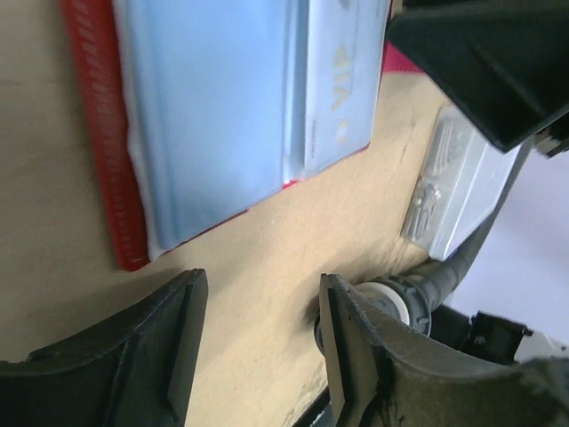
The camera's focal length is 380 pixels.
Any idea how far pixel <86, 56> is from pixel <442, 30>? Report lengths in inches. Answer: 5.1 in
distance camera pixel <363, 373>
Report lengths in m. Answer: 0.078 m
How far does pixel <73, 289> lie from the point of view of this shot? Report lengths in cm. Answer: 11.9 cm
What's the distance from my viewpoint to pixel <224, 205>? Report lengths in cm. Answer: 14.4 cm
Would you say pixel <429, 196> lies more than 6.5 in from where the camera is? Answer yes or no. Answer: Yes
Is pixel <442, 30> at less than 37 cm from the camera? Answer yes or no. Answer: Yes
